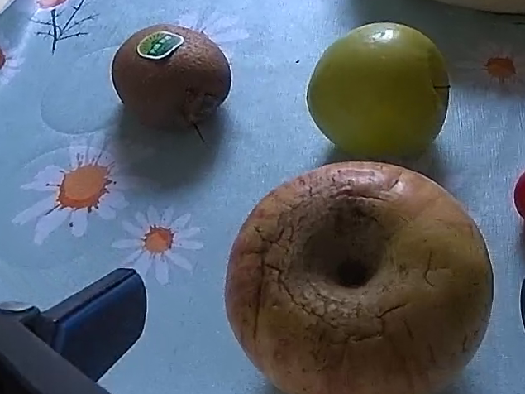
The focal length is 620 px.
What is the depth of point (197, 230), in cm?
23.1
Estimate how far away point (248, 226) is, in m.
0.161
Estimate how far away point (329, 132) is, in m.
0.231
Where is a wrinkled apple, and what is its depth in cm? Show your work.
Location: (358, 288)
Edges: (225, 289), (493, 289)
Size in pixels = 493 - 225 = 268 px
True size ≈ 6.9 cm
Distance from the camera = focal length · true size / size in pixels = 620 · 6.9 / 268 = 16.0 cm
